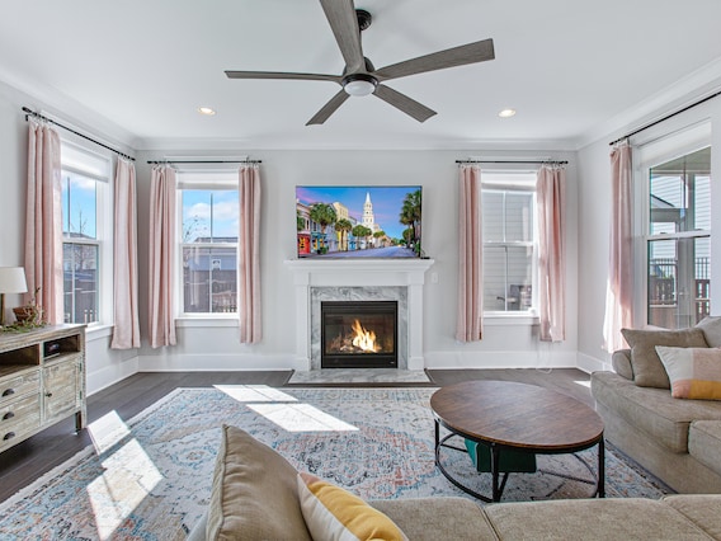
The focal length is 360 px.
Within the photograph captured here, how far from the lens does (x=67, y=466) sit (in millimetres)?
2289

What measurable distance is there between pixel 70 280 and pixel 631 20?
5.03 meters

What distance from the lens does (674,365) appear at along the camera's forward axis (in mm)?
2267

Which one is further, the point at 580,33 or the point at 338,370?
the point at 338,370

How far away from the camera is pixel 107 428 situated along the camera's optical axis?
283cm

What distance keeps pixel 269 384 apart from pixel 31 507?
2.08 meters

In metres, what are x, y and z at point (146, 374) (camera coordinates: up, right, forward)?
(-1.21, -2.50, 4.25)

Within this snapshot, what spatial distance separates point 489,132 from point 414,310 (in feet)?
7.22

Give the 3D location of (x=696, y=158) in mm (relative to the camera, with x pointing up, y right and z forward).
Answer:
(947, 2834, 3044)

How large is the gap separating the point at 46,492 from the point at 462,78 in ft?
12.8

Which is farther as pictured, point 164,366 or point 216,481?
point 164,366

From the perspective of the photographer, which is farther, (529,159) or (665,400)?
(529,159)

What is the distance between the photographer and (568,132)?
4.10 m

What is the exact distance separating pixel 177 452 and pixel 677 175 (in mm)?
4636

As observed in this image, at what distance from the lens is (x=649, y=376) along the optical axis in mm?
2350

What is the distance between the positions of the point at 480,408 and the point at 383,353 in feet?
7.79

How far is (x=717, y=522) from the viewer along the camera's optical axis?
3.72 ft

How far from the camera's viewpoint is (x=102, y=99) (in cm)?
325

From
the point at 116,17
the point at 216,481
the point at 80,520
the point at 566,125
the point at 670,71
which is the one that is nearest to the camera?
the point at 216,481

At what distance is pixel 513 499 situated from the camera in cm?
194

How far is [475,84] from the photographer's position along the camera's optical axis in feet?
9.87

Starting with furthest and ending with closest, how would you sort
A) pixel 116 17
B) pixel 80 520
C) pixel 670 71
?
1. pixel 670 71
2. pixel 116 17
3. pixel 80 520

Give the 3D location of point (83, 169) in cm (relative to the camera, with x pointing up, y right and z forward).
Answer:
(102, -281, 369)
